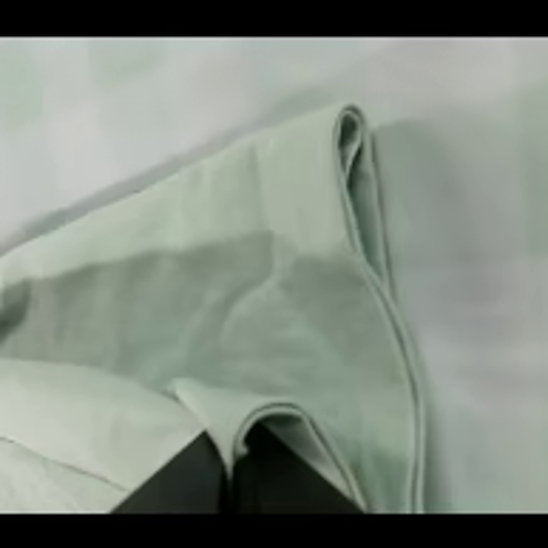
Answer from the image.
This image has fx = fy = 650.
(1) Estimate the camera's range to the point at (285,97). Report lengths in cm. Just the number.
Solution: 20.2
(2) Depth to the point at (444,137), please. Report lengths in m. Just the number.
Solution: 0.172
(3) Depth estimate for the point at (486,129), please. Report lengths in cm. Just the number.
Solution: 16.6
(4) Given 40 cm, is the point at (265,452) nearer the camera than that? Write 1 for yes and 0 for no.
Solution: 1
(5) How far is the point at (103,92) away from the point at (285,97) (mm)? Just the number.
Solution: 90
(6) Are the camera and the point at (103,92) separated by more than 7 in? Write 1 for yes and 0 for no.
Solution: 1
